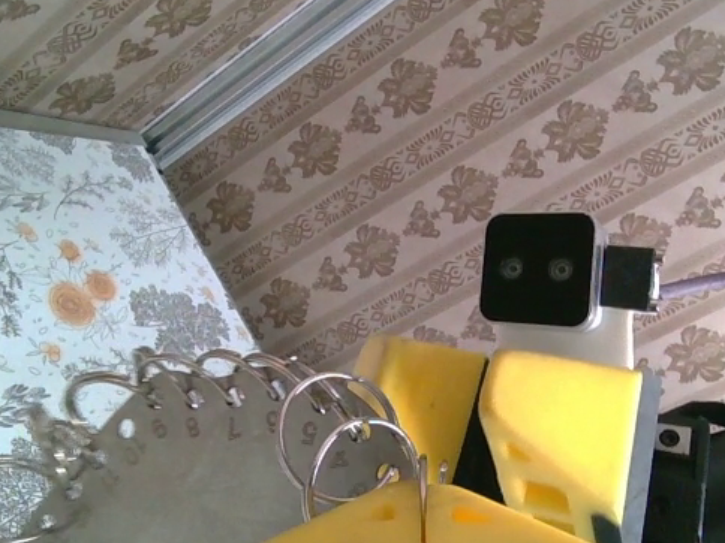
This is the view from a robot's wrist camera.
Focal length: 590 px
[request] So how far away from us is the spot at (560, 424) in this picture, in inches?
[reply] 4.5 in
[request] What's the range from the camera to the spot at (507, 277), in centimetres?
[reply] 20.6 cm
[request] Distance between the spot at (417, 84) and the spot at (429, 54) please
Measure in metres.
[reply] 0.035 m
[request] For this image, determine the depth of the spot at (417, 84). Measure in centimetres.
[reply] 67.6 cm
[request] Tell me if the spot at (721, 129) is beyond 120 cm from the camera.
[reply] No
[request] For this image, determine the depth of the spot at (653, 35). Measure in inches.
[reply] 23.3 in
